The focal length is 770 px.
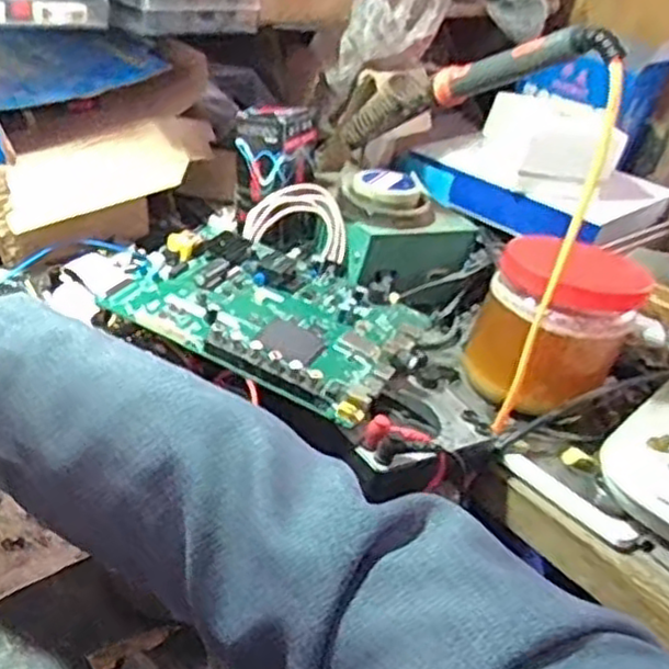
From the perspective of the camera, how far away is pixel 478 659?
0.808 feet

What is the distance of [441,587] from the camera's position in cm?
26.9

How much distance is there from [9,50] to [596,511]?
59.5 centimetres

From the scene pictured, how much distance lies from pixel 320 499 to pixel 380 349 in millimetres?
265

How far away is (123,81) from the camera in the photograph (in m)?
0.622

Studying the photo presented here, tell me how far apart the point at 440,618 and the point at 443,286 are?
463 millimetres

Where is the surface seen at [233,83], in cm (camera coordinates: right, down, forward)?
(-10.5, -24.0, 76.5)

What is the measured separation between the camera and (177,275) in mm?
569

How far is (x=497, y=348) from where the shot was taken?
595mm

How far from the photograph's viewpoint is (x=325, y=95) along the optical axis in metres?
0.777

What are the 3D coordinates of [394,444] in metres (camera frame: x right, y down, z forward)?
(0.030, 0.066, 0.471)

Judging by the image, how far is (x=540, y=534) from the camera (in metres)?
0.536

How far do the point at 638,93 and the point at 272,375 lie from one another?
643 millimetres

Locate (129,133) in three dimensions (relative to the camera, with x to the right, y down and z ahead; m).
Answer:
(-0.173, -0.167, 0.635)

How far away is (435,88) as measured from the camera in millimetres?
603

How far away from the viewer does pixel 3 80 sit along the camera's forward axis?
1.988 ft
